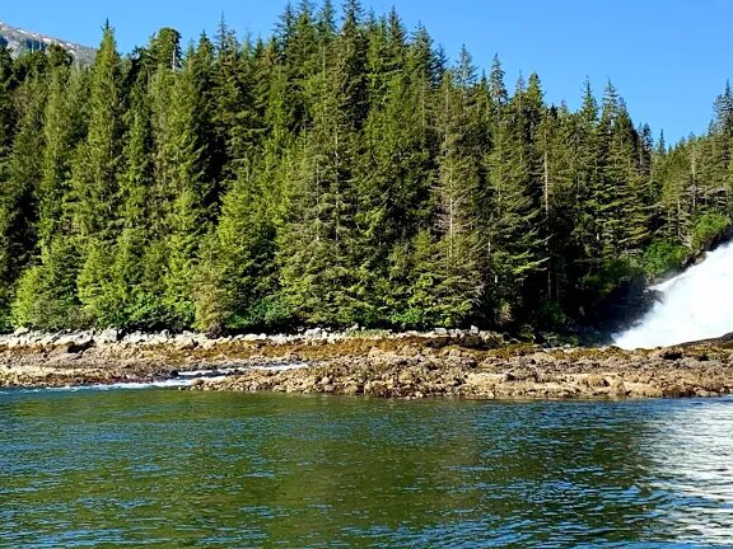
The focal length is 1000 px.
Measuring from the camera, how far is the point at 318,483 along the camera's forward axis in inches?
881

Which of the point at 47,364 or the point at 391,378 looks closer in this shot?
the point at 391,378

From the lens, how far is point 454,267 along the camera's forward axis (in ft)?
237

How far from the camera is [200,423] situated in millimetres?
34190

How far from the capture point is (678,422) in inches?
1228

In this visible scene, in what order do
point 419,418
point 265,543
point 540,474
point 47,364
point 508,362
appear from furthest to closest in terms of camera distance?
point 47,364
point 508,362
point 419,418
point 540,474
point 265,543

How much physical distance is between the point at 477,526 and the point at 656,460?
8.07 metres

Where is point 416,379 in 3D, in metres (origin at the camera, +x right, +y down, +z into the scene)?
(2.34, 4.81, 45.78)

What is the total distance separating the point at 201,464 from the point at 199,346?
157 feet

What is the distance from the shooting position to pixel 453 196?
76.7 meters

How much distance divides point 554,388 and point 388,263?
3547 cm

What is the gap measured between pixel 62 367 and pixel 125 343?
11.1m

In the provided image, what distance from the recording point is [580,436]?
94.3ft

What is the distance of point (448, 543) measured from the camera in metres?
16.5

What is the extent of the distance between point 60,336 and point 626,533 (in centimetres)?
6826

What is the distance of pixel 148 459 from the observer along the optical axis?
26498 millimetres

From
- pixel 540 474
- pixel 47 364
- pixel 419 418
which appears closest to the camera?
pixel 540 474

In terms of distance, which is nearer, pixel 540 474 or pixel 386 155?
pixel 540 474

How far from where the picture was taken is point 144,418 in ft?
119

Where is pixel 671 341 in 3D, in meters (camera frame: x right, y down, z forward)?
(24.02, 5.28, 77.29)

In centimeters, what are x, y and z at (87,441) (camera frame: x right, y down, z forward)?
(-820, 495, 3041)

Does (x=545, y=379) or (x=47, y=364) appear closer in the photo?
(x=545, y=379)

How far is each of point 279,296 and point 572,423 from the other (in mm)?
45407
